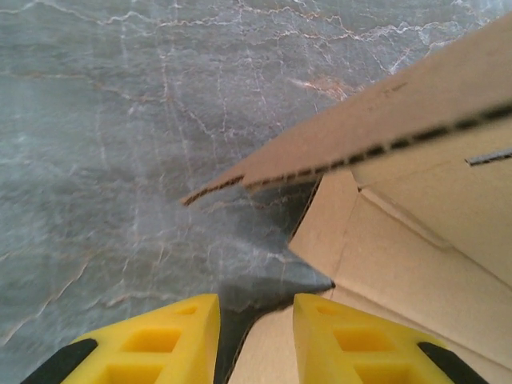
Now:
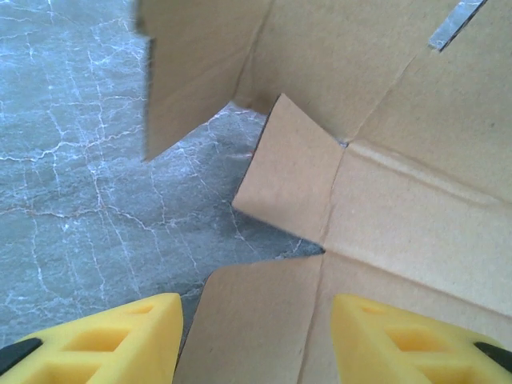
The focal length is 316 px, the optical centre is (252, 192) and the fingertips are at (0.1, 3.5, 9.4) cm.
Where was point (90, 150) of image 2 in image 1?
[160, 31]
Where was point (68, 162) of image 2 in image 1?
[137, 38]
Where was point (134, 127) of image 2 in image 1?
[207, 19]
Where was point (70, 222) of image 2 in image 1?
[135, 106]
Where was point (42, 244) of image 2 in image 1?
[106, 122]
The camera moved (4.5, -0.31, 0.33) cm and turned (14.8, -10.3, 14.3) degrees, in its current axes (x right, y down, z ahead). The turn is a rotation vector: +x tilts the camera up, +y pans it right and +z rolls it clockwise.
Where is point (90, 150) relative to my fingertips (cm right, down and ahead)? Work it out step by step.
Same point in image 1: (160, 31)
Lens distortion: small
With the camera's turn undone = (160, 31) rotated by (-14.8, 10.3, -14.3) degrees = (201, 144)
Disparity in x = 201 - 90 = 111 px
Pixels from centre = 201 - 252 = -51 px
Depth = (focal length * move right - pixels from centre * move ahead) / disparity = (316 * 4.5 - (-51) * 0.33) / 111 = (1422 - (-16.83)) / 111 = 1438.83 / 111 = 13.0 cm
Right of the camera = (x - centre x) * depth / focal length = (90 - 252) * 13.0 / 316 = -6.7 cm
Down from the camera = (y - centre y) * depth / focal length = (150 - 192) * 13.0 / 316 = -1.7 cm
Offset = (right, down, depth) - fingertips = (-6.7, -1.7, 13.0) - (0.1, 3.5, 9.4) = (-6.8, -5.2, 3.6) cm
Between the fingers? no
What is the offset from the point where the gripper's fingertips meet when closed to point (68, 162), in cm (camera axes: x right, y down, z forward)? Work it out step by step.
Same point in image 1: (137, 38)
Lens distortion: small
With the camera's turn undone = (137, 38) rotated by (-14.8, 10.3, -14.3) degrees = (183, 156)
Disparity in x = 183 - 68 = 115 px
Pixels from centre = 183 - 252 = -69 px
Depth = (focal length * move right - pixels from centre * move ahead) / disparity = (316 * 4.5 - (-69) * 0.33) / 115 = (1422 - (-22.77)) / 115 = 1444.77 / 115 = 12.6 cm
Right of the camera = (x - centre x) * depth / focal length = (68 - 252) * 12.6 / 316 = -7.3 cm
Down from the camera = (y - centre y) * depth / focal length = (162 - 192) * 12.6 / 316 = -1.2 cm
Offset = (right, down, depth) - fingertips = (-7.3, -1.2, 12.6) - (0.1, 3.5, 9.4) = (-7.4, -4.7, 3.2) cm
Between the fingers? no
